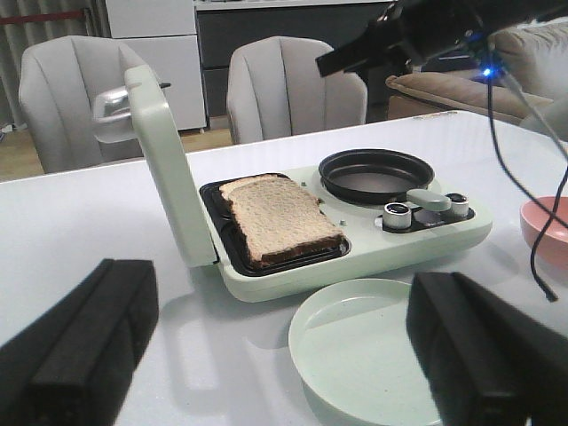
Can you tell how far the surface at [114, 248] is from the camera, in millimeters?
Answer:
Depth: 607 millimeters.
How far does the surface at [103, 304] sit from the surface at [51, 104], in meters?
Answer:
About 1.648 meters, straight-line.
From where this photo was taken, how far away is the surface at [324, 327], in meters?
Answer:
Roughly 0.452 meters.
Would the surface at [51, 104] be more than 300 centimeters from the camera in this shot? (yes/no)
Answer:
no
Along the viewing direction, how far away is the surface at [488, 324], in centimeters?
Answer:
Somewhere near 8.8 centimeters.
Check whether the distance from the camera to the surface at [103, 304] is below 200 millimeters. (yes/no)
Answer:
yes
